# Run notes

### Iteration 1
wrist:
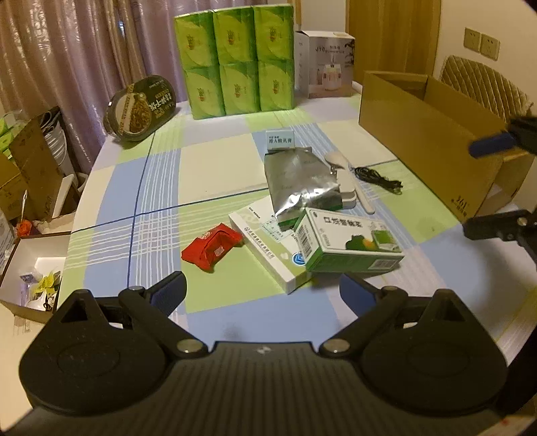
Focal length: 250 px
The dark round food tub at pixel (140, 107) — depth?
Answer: In camera coordinates, the dark round food tub at pixel (140, 107) has a depth of 19.0 inches.
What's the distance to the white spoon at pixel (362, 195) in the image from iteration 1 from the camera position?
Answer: Measured from the camera, the white spoon at pixel (362, 195) in the image from iteration 1 is 13.7 inches away.

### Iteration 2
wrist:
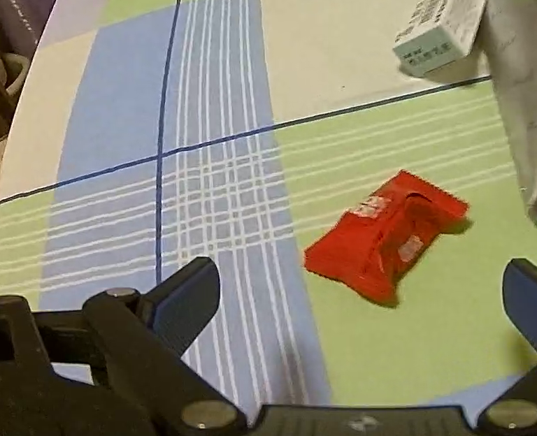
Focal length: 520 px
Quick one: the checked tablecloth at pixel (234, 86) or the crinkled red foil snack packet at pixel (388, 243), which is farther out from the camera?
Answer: Between the crinkled red foil snack packet at pixel (388, 243) and the checked tablecloth at pixel (234, 86), the object deeper in the scene is the checked tablecloth.
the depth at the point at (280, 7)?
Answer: The camera is separated from the point at (280, 7) by 14.6 inches.
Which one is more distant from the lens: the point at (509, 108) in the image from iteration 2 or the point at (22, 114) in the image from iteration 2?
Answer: Checking the point at (509, 108) in the image from iteration 2 against the point at (22, 114) in the image from iteration 2, the farther from the camera turns out to be the point at (22, 114) in the image from iteration 2.
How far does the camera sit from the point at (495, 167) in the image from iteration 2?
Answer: The point at (495, 167) in the image from iteration 2 appears at a camera distance of 9.7 inches.
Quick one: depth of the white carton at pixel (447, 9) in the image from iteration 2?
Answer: From where the picture was taken, the white carton at pixel (447, 9) in the image from iteration 2 is about 10.6 inches away.
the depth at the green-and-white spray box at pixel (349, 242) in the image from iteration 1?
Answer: The depth of the green-and-white spray box at pixel (349, 242) in the image from iteration 1 is 8.7 inches.
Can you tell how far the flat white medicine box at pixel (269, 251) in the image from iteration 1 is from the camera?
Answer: The camera's distance to the flat white medicine box at pixel (269, 251) in the image from iteration 1 comes out to 10.4 inches.
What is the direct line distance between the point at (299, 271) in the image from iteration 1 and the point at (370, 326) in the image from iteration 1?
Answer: The real-world distance between the point at (299, 271) in the image from iteration 1 and the point at (370, 326) in the image from iteration 1 is approximately 6.9 inches.
